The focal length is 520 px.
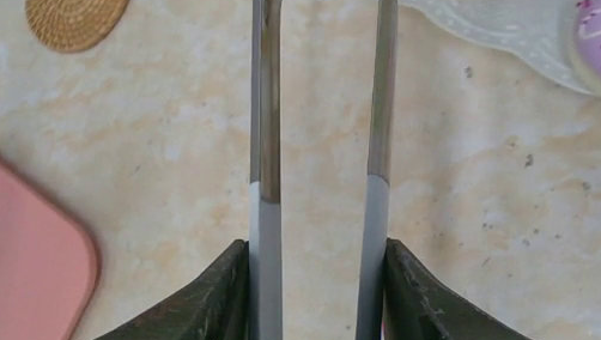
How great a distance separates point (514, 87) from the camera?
0.860 ft

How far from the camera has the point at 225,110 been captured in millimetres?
331

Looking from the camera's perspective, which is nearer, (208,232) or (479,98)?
(479,98)

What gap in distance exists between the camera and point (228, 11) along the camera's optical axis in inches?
13.35

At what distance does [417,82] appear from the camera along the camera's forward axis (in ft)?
0.929

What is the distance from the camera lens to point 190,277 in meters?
0.327

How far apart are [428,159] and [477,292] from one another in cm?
7.4

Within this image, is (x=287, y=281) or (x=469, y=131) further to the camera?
(x=287, y=281)

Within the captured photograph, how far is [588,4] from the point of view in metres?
0.216

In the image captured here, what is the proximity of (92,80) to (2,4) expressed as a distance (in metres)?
0.121

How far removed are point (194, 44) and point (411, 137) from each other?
0.159 m

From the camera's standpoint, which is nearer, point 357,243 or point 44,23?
point 357,243

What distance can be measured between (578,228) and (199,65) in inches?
9.62

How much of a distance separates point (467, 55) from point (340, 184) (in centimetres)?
9.9

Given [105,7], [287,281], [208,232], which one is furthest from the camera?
[105,7]

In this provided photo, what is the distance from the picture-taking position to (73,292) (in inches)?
14.13

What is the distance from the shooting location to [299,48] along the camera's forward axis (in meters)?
0.315

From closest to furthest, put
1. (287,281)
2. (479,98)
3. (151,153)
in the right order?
(479,98) < (287,281) < (151,153)

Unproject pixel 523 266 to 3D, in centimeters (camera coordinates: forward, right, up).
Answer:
(25.0, 11.2, -4.8)

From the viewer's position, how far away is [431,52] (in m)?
0.282

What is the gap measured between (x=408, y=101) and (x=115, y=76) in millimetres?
209

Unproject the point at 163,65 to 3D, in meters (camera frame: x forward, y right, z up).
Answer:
(0.355, -0.091, 0.070)

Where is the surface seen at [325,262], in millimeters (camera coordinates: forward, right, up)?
(292, 14, -52)
